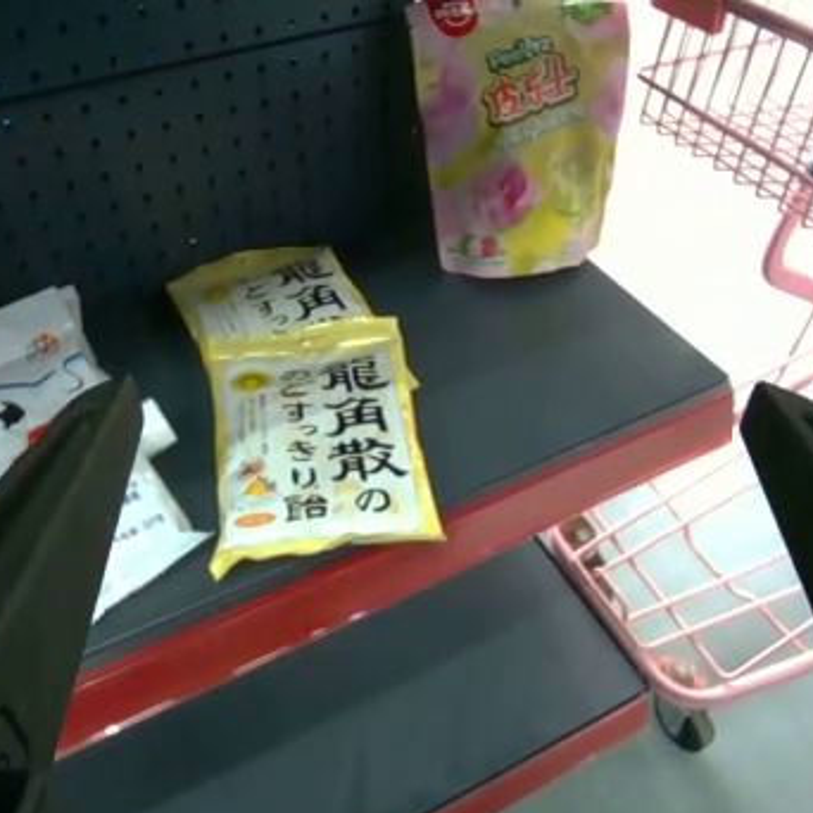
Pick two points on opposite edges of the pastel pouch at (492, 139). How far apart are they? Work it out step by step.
Actual size ≈ 14.6 cm
Edge pixels: (424, 139), (614, 139)
Size in the image = 614 − 424 = 190 px
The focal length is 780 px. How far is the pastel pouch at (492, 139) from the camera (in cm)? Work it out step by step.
Distance = focal length × actual size / size in the image = 780 × 14.6 / 190 = 59.9 cm
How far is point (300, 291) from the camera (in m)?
0.578
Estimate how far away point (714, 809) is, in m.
0.832
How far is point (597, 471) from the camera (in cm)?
51.6
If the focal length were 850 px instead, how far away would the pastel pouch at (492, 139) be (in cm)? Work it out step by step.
Distance = focal length × actual size / size in the image = 850 × 14.6 / 190 = 65.3 cm
